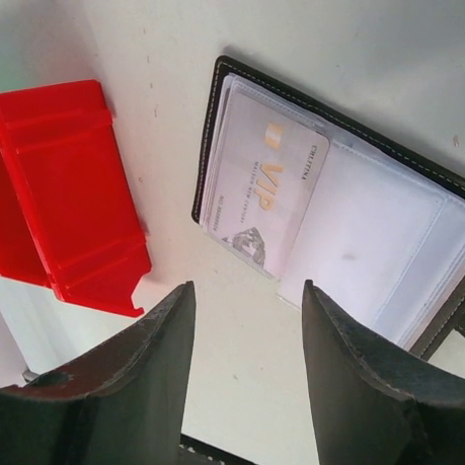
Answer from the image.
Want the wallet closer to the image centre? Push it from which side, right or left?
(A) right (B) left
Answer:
(A)
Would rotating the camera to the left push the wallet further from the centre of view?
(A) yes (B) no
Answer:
(A)
